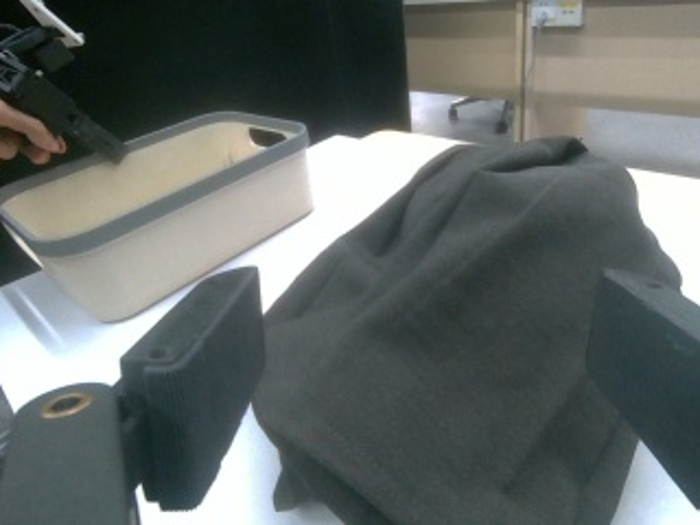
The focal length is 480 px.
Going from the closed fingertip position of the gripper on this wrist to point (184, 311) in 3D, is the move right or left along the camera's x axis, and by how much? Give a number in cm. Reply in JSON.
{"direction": "left", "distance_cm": 4.4}

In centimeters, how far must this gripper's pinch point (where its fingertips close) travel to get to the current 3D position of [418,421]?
8.6

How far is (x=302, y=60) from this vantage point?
3.937 ft

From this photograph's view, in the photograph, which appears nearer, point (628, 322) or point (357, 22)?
point (628, 322)

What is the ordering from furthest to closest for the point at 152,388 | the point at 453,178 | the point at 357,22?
the point at 357,22 → the point at 453,178 → the point at 152,388

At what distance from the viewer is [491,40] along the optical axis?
167.7cm

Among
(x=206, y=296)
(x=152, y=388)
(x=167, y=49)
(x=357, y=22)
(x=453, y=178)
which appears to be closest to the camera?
(x=152, y=388)

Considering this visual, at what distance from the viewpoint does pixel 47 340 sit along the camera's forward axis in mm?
410

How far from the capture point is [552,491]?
0.18 meters

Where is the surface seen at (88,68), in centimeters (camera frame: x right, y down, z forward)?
(-49.5, -36.8, 93.4)

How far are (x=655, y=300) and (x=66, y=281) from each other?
413mm

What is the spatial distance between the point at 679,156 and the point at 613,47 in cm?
76.7

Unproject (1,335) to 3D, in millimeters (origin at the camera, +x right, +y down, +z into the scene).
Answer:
(-299, 63, 427)

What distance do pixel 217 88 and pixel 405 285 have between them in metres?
1.03

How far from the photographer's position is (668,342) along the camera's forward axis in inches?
2.89

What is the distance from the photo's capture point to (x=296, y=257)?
0.46 meters

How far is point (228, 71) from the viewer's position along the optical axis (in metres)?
1.10

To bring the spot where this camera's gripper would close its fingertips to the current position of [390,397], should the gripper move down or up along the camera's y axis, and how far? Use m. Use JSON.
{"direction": "down", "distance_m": 0.045}

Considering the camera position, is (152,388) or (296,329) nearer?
(152,388)

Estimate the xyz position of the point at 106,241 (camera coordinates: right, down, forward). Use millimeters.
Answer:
(-179, -15, 362)

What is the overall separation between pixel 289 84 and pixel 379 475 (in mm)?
1173

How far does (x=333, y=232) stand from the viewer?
483 millimetres

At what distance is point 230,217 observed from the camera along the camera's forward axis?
1.435ft

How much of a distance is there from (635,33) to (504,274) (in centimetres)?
164.6

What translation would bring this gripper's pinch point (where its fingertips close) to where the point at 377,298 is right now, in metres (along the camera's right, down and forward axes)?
(-0.004, 0.010, 0.102)

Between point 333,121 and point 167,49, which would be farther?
point 333,121
